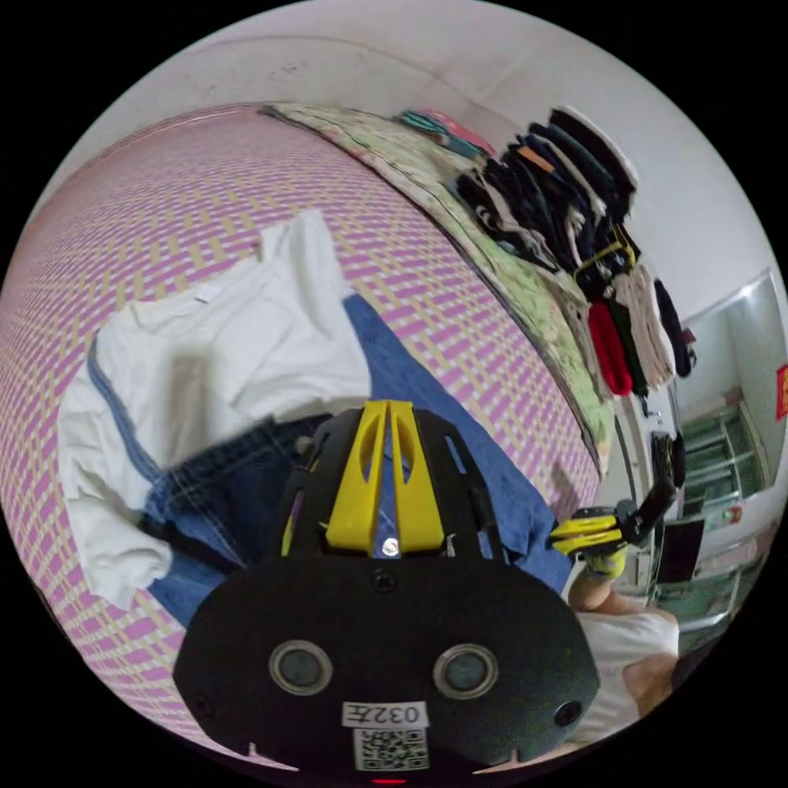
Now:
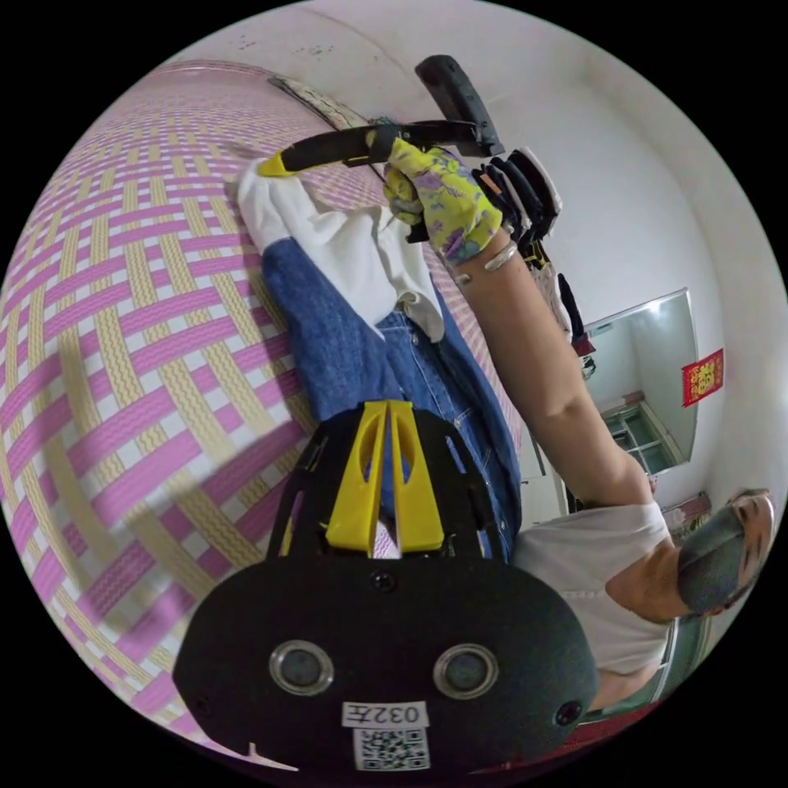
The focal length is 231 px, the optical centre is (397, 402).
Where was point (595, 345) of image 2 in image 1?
[696, 335]
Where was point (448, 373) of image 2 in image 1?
hidden
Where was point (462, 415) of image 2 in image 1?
hidden
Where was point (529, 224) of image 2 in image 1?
[602, 208]
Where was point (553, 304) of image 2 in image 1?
[651, 329]
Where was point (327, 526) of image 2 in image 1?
on the gripper
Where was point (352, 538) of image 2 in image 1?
on the gripper
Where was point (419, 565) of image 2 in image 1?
on the gripper
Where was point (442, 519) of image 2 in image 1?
on the gripper
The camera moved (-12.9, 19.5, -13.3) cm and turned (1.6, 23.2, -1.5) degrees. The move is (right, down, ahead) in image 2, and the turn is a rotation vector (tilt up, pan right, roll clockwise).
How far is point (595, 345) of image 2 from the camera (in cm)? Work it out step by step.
In image 1: (696, 335)
Lens distortion: too large to triangulate
Depth by eye ≈ 334.5 cm
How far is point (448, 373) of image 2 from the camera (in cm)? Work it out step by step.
In image 1: hidden, so can't triangulate
Depth by eye ≈ 35.4 cm
